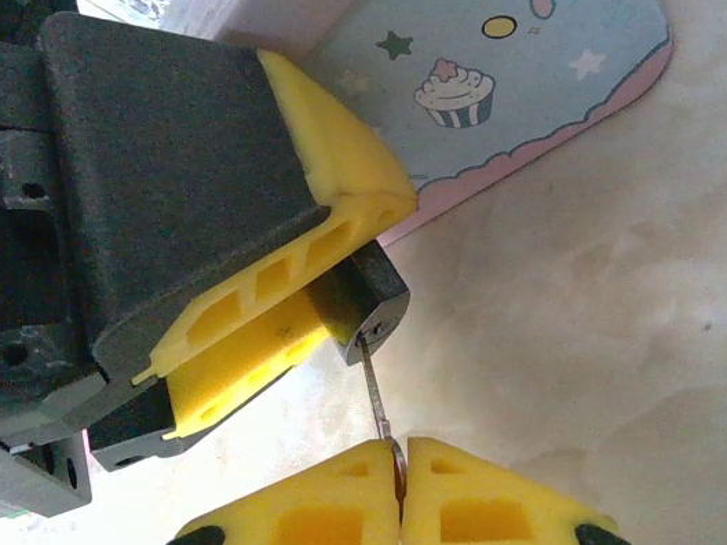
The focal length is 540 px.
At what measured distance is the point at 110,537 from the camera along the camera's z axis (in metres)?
0.29

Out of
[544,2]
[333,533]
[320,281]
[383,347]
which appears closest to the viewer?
[333,533]

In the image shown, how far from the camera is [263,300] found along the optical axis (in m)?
0.09

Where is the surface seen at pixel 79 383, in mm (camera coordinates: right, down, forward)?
(-37, 14, 72)

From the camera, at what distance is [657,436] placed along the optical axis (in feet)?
0.28

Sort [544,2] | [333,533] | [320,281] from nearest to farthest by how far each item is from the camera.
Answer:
1. [333,533]
2. [544,2]
3. [320,281]

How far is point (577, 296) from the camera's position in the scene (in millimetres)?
108

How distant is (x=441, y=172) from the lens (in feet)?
0.44

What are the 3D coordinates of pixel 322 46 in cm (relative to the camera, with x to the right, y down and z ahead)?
(-0.8, -4.2, 10.1)

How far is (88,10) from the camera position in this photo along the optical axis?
0.73 meters

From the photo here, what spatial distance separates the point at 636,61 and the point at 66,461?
13.9cm

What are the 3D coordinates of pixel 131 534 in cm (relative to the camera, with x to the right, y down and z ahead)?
(-11.1, 12.6, 26.4)

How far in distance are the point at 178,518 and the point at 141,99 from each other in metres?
0.20

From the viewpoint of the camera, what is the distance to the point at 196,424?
11.9cm

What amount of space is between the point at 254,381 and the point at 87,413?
49mm

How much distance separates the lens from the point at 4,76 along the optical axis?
0.281ft

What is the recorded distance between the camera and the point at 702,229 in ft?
0.30

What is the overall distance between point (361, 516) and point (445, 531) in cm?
1.1

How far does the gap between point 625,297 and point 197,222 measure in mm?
77

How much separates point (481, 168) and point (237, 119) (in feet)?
0.22

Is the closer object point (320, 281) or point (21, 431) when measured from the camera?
point (21, 431)

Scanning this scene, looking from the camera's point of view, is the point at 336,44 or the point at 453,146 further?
the point at 453,146
